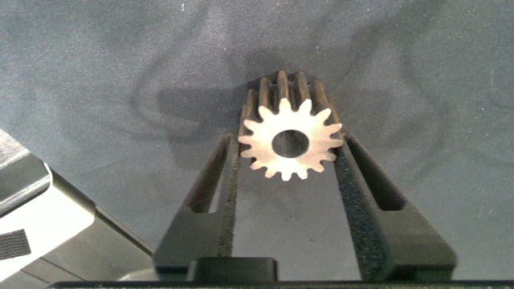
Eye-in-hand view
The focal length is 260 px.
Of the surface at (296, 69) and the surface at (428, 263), the surface at (428, 263) is higher.
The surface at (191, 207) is 5.9 cm above the work surface.
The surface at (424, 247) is 7.3 cm above the work surface.
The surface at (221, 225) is 6.6 cm above the work surface.
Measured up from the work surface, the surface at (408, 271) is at 7.8 cm.
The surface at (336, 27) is 0.0 cm above the work surface.
